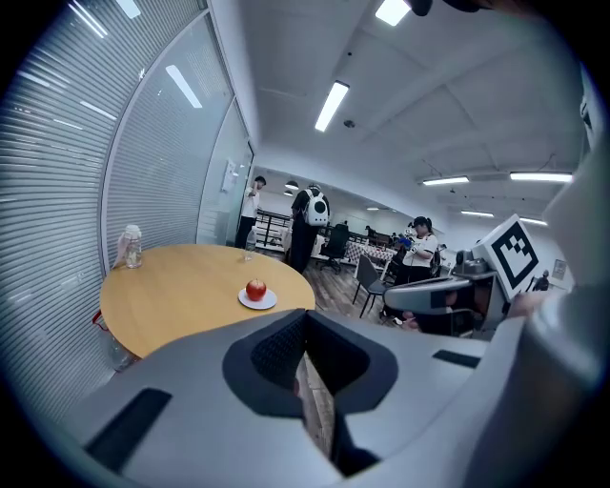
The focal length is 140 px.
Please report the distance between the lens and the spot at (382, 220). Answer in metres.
It's roughly 5.348 metres from the lens.
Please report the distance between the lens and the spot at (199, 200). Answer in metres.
The depth is 1.294 metres.
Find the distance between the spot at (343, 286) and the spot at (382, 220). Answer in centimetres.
I'd say 398.2 centimetres.
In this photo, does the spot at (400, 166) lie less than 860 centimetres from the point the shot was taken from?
yes
